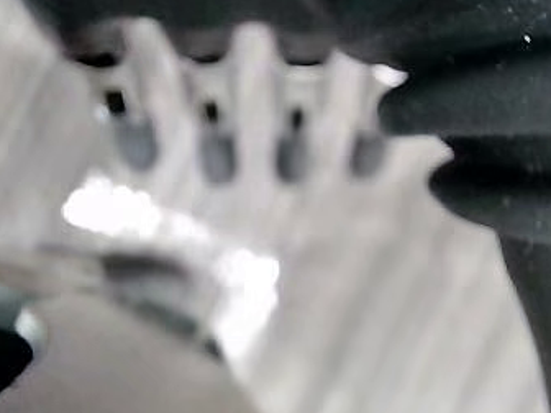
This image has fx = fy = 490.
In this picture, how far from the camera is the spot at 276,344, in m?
0.558 meters
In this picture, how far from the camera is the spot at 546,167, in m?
0.068 meters
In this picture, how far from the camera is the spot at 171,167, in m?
0.548 meters
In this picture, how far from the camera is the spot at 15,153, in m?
0.527 meters
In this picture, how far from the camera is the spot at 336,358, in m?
0.570 meters
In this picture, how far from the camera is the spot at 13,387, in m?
0.063 meters
